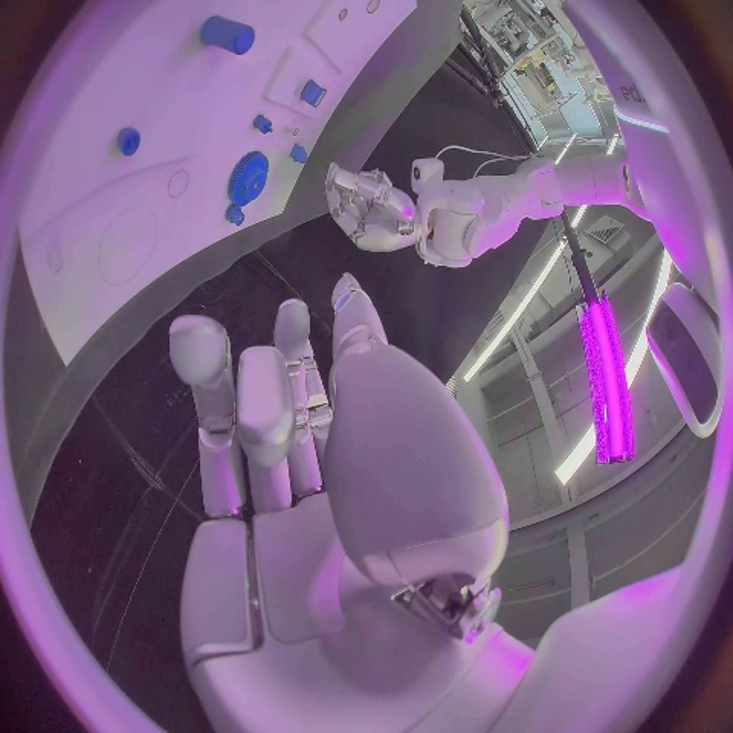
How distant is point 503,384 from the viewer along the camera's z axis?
2682 millimetres

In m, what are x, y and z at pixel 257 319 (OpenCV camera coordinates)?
(-0.419, -0.150, 0.777)

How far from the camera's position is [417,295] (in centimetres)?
115.9

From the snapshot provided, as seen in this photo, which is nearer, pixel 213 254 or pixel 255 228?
pixel 213 254

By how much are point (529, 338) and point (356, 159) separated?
3475mm

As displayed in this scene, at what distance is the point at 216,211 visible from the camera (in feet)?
0.618

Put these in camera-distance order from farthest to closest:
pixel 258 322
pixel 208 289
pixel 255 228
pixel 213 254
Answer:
pixel 258 322 > pixel 208 289 > pixel 255 228 > pixel 213 254

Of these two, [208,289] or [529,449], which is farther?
[529,449]

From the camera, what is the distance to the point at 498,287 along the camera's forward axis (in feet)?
3.814

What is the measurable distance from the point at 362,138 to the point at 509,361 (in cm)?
312.2

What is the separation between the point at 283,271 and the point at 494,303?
1.295 m

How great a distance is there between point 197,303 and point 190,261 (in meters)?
0.521

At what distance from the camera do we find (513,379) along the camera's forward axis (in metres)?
2.550

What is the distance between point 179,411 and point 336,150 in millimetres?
765

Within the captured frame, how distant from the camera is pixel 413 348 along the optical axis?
4.161 ft

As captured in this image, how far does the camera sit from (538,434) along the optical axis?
2.051 meters

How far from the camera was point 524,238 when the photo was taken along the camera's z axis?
104.9 cm

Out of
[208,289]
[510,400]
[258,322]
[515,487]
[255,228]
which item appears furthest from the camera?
[510,400]

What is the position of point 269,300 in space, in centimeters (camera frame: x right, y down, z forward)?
(-38.2, -22.3, 80.9)

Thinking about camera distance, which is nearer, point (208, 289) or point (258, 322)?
point (208, 289)

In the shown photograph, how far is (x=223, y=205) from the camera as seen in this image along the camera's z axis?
19.4cm

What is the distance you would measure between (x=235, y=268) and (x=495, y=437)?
10.761 ft

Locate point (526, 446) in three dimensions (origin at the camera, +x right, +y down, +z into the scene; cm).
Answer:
(221.1, 86.3, 213.2)
